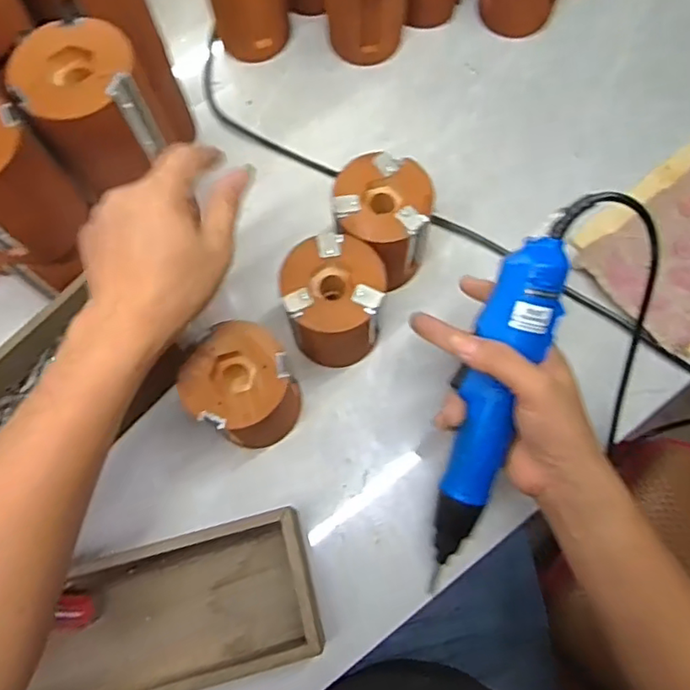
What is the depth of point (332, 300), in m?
0.444
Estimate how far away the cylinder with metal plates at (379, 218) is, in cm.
50.2
